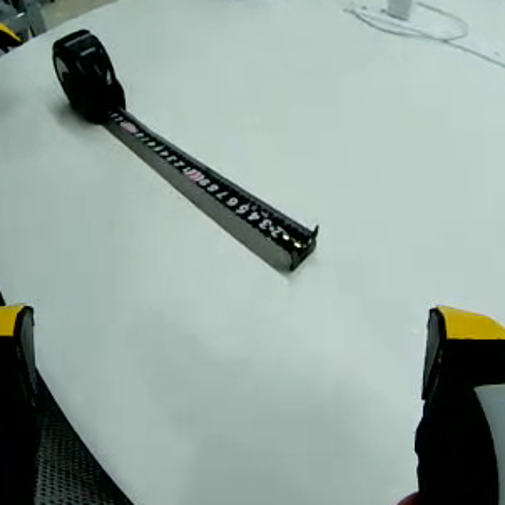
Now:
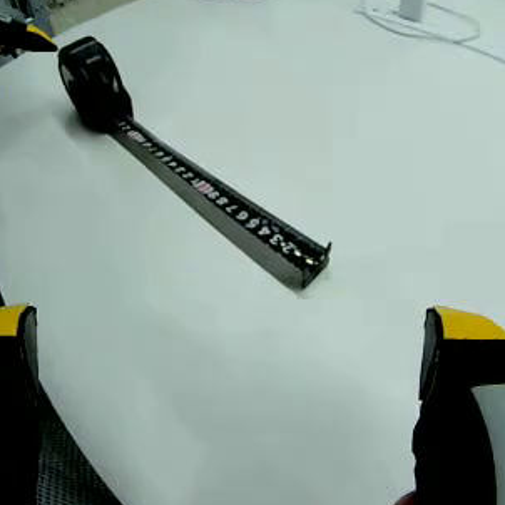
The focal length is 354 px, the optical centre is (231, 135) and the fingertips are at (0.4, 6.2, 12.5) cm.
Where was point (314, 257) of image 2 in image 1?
[302, 241]
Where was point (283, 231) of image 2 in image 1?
[272, 216]
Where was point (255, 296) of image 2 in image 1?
[243, 281]
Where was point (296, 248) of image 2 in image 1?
[285, 232]
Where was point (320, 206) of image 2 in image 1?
[312, 196]
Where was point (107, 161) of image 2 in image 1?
[99, 151]
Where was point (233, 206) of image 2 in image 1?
[223, 193]
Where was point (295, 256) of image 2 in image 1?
[283, 240]
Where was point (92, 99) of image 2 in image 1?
[85, 91]
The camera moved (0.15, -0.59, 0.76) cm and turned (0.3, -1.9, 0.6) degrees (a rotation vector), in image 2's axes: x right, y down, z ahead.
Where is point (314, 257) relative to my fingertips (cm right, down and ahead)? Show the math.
Same point in image 1: (302, 241)
Lens distortion: too large to triangulate
Depth ≈ 19.0 cm
Right of the camera ≈ 4.7 cm
Down from the camera ≈ 7.0 cm
From the fingertips = (right, down, depth) - fingertips = (4.7, 7.0, 19.0) - (0.4, 6.2, 12.5) = (4.3, 0.8, 6.5) cm
Between the fingers? no
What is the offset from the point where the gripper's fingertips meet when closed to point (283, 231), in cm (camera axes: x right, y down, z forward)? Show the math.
Same point in image 1: (272, 216)
Lens distortion: too large to triangulate
Depth ≈ 20.9 cm
Right of the camera ≈ 3.2 cm
Down from the camera ≈ 5.9 cm
From the fingertips = (right, down, depth) - fingertips = (3.2, 5.9, 20.9) - (0.4, 6.2, 12.5) = (2.8, -0.3, 8.4) cm
Between the fingers? no
